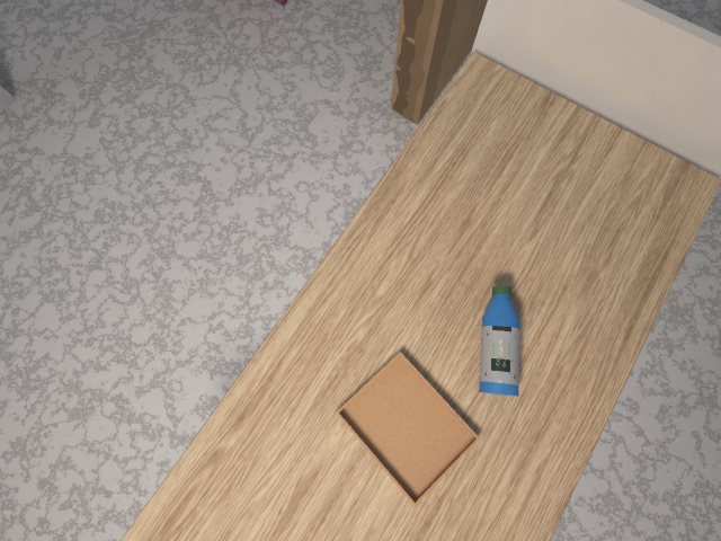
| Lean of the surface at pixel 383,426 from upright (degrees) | 90° |
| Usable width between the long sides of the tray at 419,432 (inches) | 5.1 inches |
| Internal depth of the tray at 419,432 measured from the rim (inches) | 0.5 inches |
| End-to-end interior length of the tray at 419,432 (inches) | 6.5 inches |
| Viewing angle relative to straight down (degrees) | 16° |
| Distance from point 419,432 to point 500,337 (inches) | 7.5 inches |
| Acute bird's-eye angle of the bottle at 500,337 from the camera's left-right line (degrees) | 83° |
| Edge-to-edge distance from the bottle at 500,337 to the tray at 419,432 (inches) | 1.8 inches |
